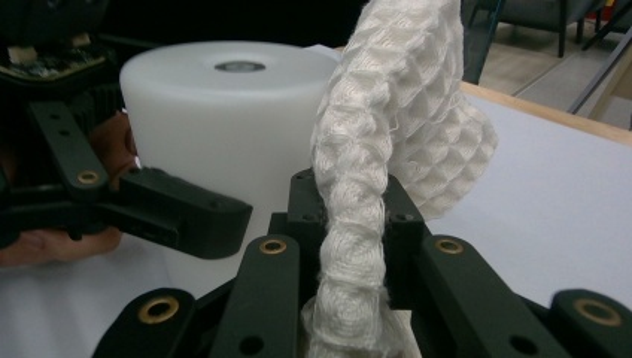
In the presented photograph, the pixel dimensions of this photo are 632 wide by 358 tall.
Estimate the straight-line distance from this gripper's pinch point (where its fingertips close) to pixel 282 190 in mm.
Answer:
39

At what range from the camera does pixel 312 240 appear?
0.265 feet

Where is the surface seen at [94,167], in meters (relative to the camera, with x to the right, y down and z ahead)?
(-0.084, -0.005, 0.123)

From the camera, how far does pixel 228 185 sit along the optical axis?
138 mm

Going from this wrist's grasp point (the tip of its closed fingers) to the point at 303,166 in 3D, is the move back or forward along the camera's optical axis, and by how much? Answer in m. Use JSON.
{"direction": "forward", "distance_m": 0.031}

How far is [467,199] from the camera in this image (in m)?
0.263

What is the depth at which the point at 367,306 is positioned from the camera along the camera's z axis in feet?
0.228

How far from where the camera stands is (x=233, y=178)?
137 millimetres

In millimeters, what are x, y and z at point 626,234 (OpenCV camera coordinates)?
(228, 40, 235)

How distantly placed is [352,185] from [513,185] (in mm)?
258

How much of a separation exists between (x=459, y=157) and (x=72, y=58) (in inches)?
7.23

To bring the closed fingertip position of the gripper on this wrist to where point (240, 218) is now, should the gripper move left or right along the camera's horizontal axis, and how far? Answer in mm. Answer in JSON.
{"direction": "left", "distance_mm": 40}

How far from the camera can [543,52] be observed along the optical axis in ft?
8.938

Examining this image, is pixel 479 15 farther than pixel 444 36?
Yes

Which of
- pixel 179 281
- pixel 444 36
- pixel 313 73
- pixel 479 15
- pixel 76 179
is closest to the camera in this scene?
pixel 444 36

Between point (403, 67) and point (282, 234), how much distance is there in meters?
0.054

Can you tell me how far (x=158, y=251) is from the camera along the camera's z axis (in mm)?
220

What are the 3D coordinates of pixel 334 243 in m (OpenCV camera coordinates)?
(0.005, 0.015, 0.073)

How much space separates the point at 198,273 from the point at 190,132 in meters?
0.078

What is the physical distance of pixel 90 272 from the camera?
0.207 meters

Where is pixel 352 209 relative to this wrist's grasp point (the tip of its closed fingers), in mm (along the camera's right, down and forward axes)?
(0, -1, -37)

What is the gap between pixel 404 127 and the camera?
0.344 feet

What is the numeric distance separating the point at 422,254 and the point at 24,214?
5.41 inches

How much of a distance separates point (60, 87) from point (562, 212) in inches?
13.12

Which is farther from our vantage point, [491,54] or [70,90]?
[491,54]

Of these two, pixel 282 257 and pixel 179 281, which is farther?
pixel 179 281

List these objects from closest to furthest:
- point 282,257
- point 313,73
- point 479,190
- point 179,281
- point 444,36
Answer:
1. point 282,257
2. point 444,36
3. point 313,73
4. point 179,281
5. point 479,190
